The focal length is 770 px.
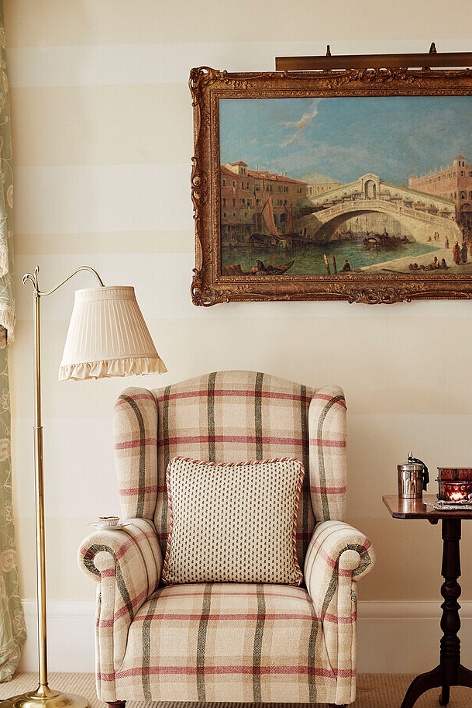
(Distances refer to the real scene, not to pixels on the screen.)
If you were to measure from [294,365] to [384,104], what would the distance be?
1078mm

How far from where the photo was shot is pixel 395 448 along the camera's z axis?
10.0ft

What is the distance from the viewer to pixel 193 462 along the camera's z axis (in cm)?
265

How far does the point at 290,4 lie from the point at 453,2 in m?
0.64

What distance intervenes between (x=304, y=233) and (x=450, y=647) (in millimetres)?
1591

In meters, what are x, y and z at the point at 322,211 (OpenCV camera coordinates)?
(0.34, -0.56, 3.04)

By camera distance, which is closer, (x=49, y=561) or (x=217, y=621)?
(x=217, y=621)

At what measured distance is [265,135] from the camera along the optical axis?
120 inches

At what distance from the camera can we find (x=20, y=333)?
312cm

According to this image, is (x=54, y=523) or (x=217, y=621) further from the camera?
(x=54, y=523)

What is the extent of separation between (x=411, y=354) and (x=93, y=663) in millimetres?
1744

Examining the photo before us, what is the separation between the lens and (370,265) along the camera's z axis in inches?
120

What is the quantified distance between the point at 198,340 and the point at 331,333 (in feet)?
1.74

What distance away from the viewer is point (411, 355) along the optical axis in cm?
306

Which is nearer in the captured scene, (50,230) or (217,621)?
(217,621)

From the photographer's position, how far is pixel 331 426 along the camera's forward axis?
261cm

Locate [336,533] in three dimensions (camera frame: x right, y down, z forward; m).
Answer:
(0.30, 0.54, 2.30)

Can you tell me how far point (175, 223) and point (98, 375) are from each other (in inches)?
34.7

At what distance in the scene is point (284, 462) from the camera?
2588mm

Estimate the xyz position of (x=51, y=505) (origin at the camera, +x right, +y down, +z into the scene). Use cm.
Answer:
(-75, 61, 311)

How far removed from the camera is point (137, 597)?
7.46 ft
